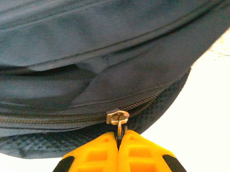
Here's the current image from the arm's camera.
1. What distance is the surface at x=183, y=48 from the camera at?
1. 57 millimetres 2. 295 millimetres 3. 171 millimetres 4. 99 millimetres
4.
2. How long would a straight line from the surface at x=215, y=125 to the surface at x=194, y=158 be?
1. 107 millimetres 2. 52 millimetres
2.
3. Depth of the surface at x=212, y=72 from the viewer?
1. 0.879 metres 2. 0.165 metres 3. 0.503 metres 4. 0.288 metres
2.
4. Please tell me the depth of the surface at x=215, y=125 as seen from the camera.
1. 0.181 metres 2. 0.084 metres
1.
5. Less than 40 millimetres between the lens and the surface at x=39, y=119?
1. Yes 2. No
2.
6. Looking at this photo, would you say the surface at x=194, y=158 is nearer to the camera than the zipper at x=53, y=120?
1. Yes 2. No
2.
